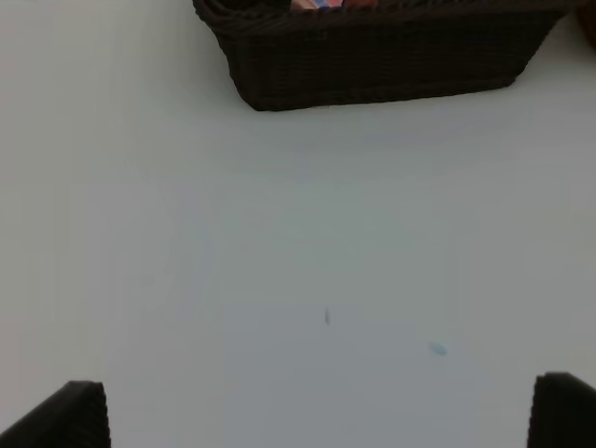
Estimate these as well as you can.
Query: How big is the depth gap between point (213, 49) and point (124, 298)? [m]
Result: 0.151 meters
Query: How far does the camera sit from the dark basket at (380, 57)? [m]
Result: 0.496 meters
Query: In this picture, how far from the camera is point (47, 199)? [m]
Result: 0.471 meters
